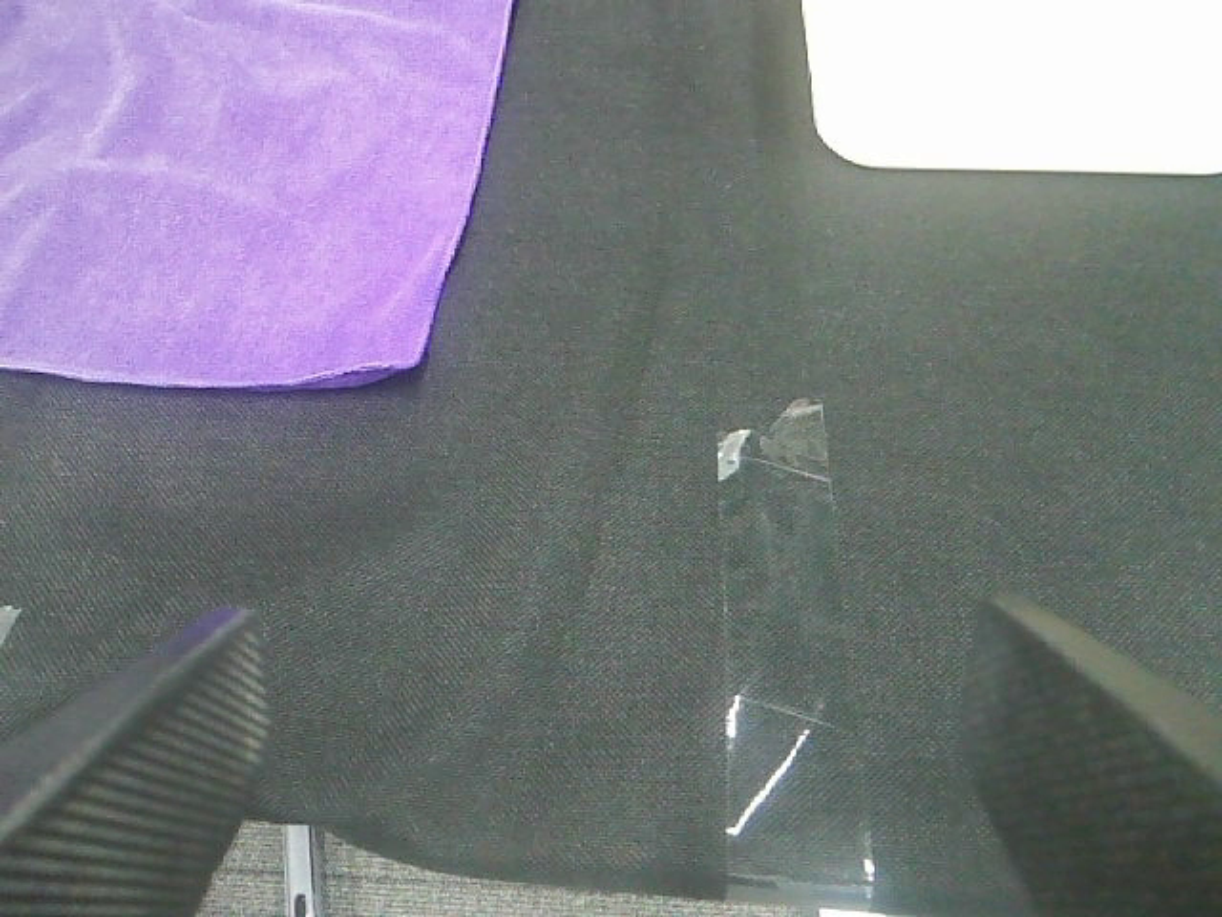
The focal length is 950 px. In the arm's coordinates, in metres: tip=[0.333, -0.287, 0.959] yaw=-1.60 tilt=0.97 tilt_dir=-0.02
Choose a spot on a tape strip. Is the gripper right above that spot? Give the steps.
Tape strip: pixel (785, 631)
Spot straight below the gripper: below the picture
Offset right in the picture ≈ 0.063 m
Offset up in the picture ≈ 0.090 m
Picture right, in the arm's axes = (cos(yaw), sin(yaw)) = (cos(-1.60), sin(-1.60)) = (-0.029, -1.000)
Picture up, in the arm's axes = (-sin(yaw), cos(yaw)) = (1.000, -0.029)
Move = offset right × picture right + offset up × picture up = 0.063 × (-0.029, -1.000) + 0.090 × (1.000, -0.029) = (0.088, -0.066) m
New position = tip + move = (0.333, -0.287) + (0.088, -0.066) = (0.421, -0.353) m
Distance to move = √(0.088² + (-0.066)²) = 0.110 m
Lined up (within 0.02 m)? 0.110 ≥ 0.02, so no
